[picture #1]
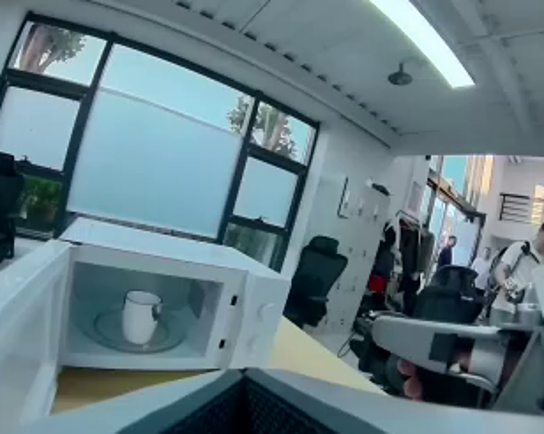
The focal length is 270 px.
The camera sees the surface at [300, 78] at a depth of 2.9 metres.
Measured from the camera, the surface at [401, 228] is 3.9 metres away.
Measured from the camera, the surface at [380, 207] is 3.2 metres away.
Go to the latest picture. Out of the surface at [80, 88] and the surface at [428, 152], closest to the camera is the surface at [80, 88].
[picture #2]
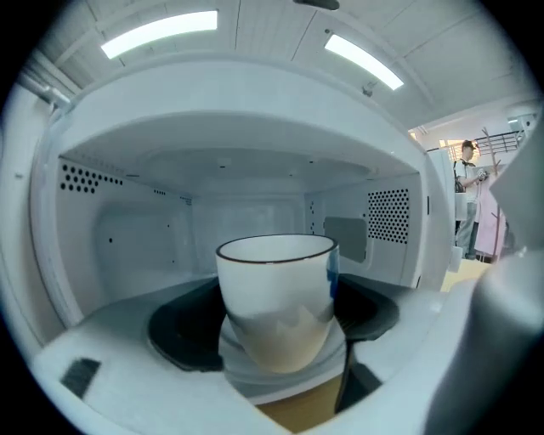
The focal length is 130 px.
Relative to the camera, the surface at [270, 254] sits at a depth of 0.1 metres.
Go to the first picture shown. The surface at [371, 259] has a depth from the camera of 3.3 metres.
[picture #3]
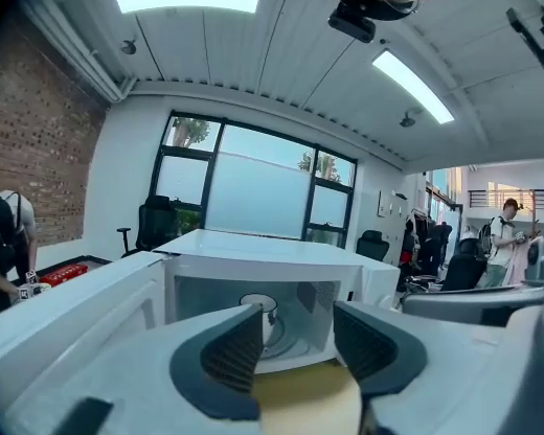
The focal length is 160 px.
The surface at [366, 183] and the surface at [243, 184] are 2.3 metres apart.
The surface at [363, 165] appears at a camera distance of 2.7 metres.
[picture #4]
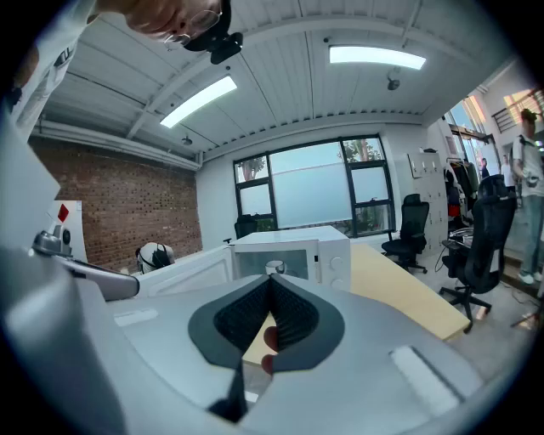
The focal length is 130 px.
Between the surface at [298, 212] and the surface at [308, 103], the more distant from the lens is the surface at [298, 212].
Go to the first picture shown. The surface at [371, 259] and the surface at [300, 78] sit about 2.3 metres from each other.
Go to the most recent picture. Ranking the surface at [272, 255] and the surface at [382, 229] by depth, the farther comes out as the surface at [382, 229].
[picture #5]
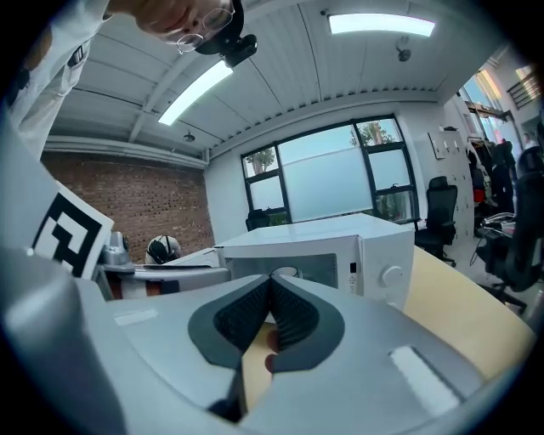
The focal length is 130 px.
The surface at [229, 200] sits 3.1 metres from the camera.
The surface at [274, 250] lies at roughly 0.3 metres from the camera.
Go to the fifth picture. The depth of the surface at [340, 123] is 2.1 metres.
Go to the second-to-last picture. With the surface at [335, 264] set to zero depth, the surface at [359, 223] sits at 2.0 metres.
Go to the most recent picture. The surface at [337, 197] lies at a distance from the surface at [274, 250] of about 2.4 metres.
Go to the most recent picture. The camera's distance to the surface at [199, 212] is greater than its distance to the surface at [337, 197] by 0.7 metres.
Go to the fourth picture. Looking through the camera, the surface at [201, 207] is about 3.3 metres away.
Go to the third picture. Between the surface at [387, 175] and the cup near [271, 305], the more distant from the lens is the surface at [387, 175].
